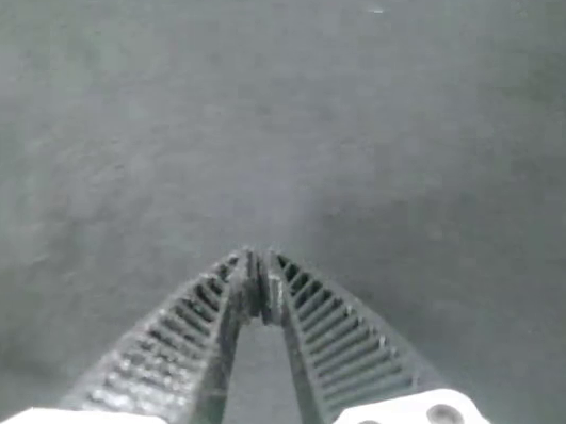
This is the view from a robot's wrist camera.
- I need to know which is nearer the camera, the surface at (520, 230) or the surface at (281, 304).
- the surface at (281, 304)
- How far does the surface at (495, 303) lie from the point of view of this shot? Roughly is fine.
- 149 millimetres
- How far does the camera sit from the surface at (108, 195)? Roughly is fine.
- 162 millimetres
